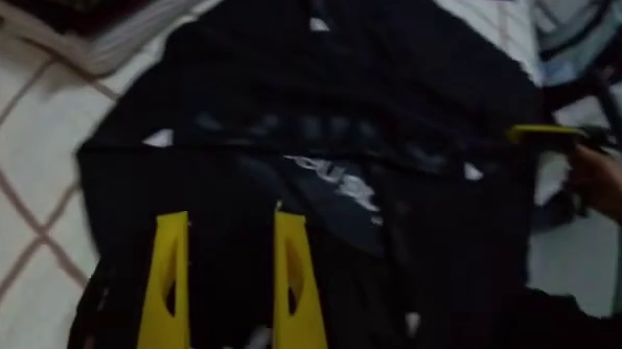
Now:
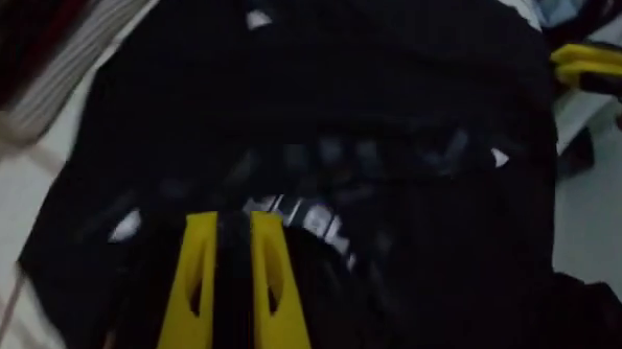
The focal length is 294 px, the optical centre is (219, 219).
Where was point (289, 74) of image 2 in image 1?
[341, 72]
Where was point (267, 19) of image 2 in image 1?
[325, 27]
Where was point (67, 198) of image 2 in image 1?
[136, 129]
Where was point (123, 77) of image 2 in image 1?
[201, 43]
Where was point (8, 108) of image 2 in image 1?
[92, 39]
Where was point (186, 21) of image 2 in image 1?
[259, 12]
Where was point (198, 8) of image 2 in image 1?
[269, 5]
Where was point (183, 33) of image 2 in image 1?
[256, 21]
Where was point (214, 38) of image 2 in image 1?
[283, 31]
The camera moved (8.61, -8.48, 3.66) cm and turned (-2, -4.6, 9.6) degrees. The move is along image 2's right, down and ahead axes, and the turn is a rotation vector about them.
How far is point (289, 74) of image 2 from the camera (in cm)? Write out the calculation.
Match in image 1: (341, 72)
Lens distortion: too large to triangulate
Depth ≈ 32.1 cm
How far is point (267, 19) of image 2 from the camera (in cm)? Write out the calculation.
Match in image 1: (325, 27)
Lens distortion: too large to triangulate
Depth ≈ 34.8 cm
